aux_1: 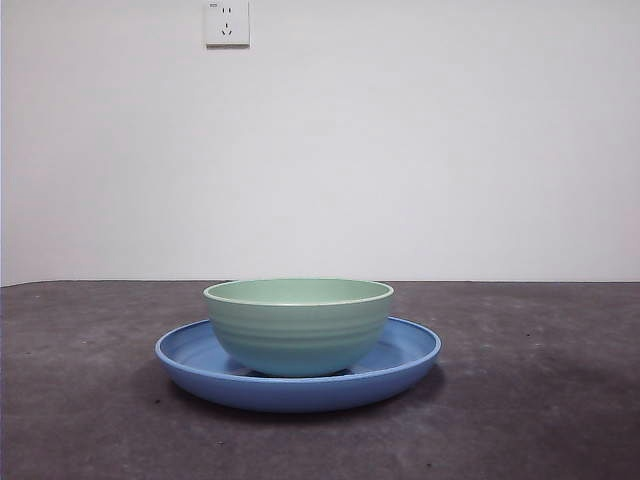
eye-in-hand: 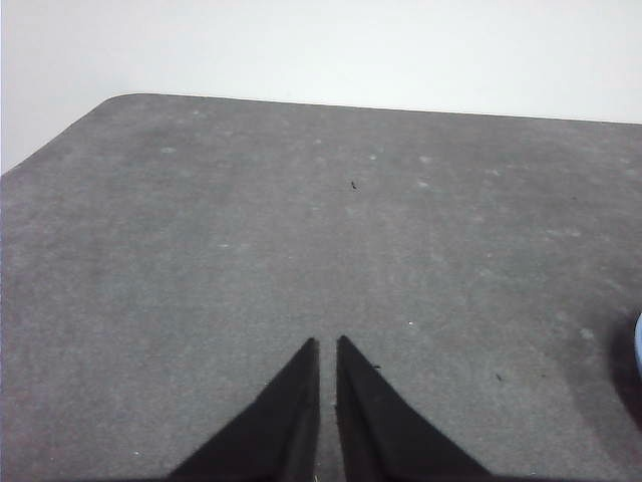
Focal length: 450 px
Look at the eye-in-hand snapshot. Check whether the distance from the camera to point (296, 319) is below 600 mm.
yes
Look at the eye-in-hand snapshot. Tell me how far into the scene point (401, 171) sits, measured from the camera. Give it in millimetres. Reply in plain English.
Around 528 mm.
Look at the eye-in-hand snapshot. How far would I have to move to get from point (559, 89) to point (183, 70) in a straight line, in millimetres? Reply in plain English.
Roughly 581 mm.
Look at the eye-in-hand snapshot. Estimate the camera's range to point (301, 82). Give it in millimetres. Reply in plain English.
Approximately 702 mm.
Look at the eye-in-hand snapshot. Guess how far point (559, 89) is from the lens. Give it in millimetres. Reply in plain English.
That's 718 mm.
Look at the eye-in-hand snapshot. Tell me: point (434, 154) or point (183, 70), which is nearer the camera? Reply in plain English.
Point (434, 154) sits closer.
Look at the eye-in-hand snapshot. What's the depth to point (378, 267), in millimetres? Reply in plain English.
Its depth is about 363 mm.
